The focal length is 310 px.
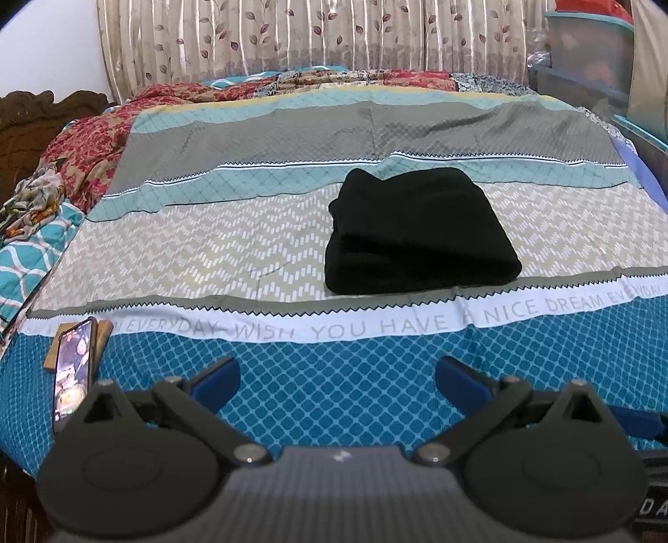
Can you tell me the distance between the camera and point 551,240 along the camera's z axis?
373 mm

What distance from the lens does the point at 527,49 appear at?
90.0 centimetres

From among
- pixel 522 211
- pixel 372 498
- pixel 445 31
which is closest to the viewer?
pixel 372 498

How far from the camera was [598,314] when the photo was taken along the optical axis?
0.269 meters

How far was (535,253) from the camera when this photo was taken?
0.355 metres

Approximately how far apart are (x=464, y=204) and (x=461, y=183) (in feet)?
0.186

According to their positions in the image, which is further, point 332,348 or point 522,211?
point 522,211

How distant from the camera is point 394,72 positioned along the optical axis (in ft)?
2.769

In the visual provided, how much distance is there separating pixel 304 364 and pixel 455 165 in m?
0.482

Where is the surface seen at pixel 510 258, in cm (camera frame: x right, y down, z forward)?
(18.5, -2.9, 30.4)

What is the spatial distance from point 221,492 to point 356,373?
0.228 m

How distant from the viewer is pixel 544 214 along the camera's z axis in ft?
1.397

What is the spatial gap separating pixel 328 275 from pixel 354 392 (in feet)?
0.431

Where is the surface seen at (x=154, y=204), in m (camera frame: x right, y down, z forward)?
(-0.395, -0.168, 0.551)

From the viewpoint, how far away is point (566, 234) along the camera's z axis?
1.247 ft

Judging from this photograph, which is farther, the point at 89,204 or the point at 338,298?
the point at 89,204

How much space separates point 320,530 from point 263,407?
0.747 ft

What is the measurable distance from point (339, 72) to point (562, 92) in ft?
2.955

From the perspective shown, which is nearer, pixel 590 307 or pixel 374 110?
pixel 590 307

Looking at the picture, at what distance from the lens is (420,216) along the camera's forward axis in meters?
0.340

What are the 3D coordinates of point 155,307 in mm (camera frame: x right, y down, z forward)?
(-223, 27, 323)

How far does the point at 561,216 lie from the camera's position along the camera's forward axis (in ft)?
1.366

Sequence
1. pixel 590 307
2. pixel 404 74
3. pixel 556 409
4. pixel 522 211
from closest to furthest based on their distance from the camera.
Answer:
1. pixel 556 409
2. pixel 590 307
3. pixel 522 211
4. pixel 404 74
